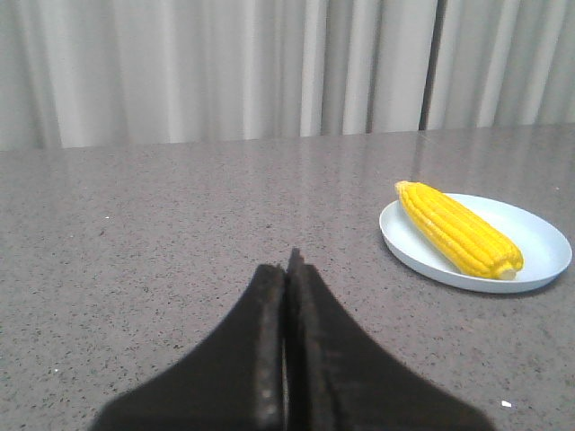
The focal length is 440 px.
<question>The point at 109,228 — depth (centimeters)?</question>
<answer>49.5 centimeters</answer>
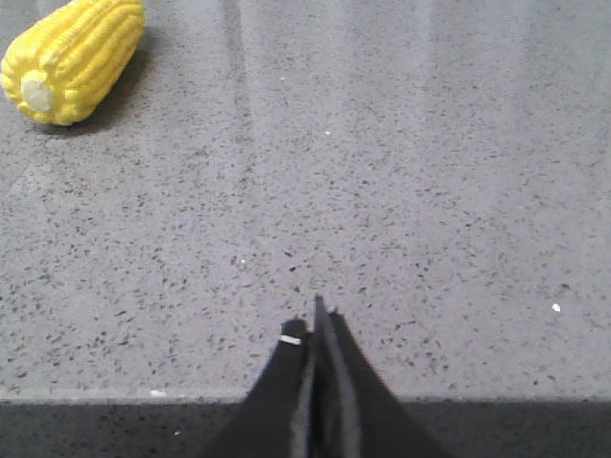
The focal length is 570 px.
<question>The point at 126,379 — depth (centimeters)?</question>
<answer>17.7 centimeters</answer>
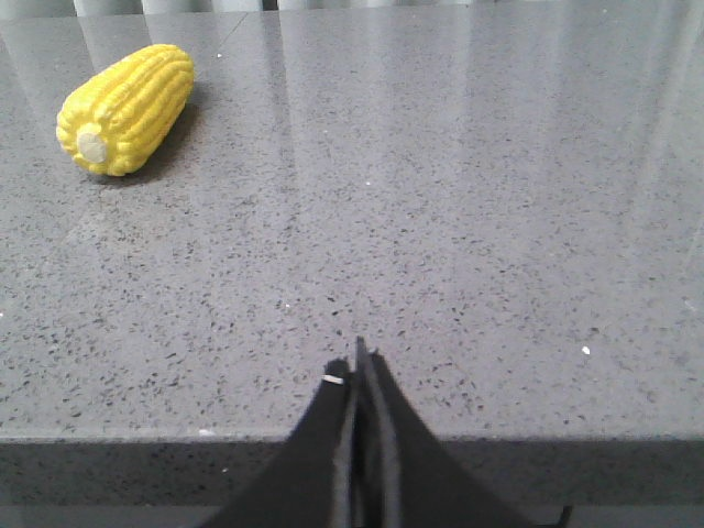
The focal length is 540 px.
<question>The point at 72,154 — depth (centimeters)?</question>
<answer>29.6 centimeters</answer>
